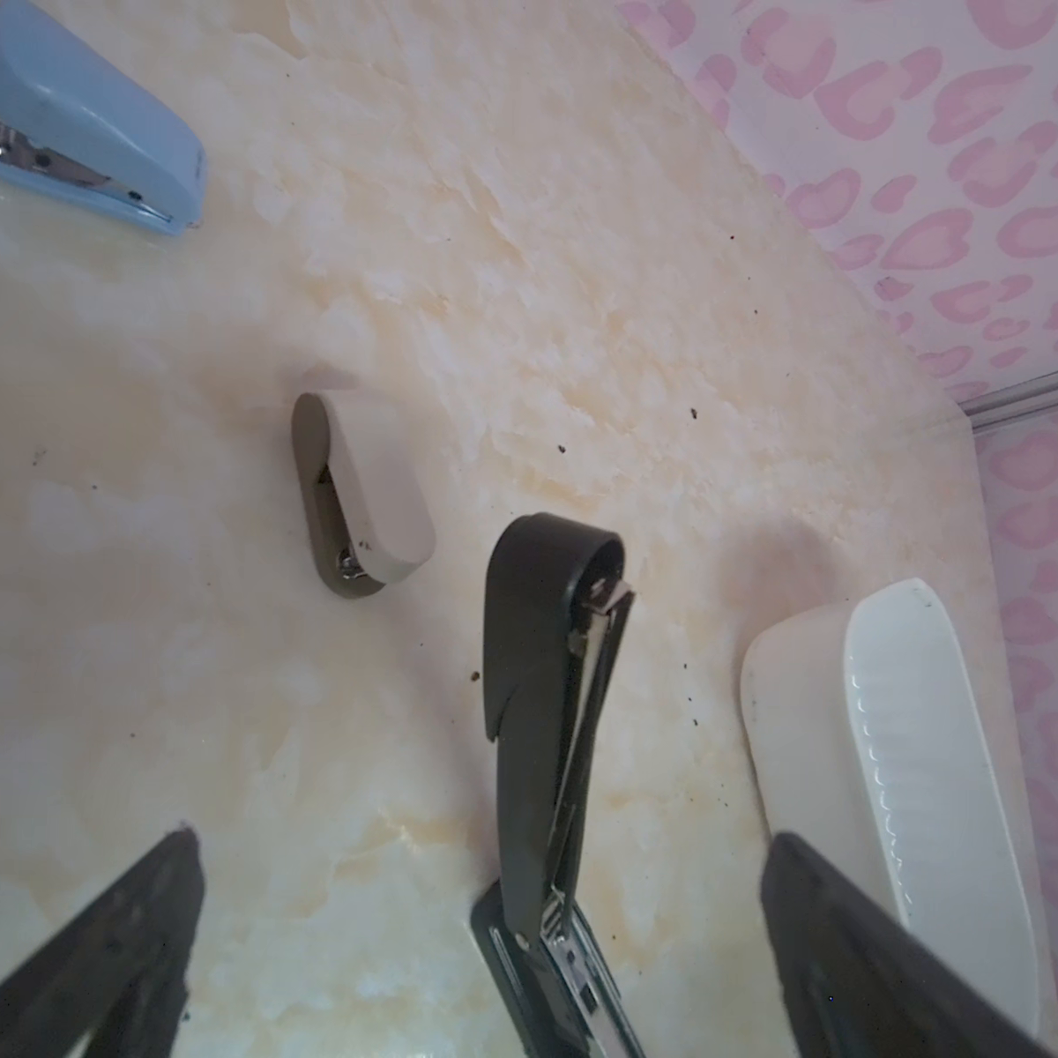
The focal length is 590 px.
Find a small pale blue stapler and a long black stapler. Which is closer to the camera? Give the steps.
Small pale blue stapler: pixel (66, 130), depth ≈ 15.9 cm
Long black stapler: pixel (560, 600), depth ≈ 12.7 cm
Comparison: 12.7 < 15.9
Closer to the camera: long black stapler
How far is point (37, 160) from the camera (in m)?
0.175
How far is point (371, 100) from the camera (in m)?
0.262
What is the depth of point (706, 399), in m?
0.379
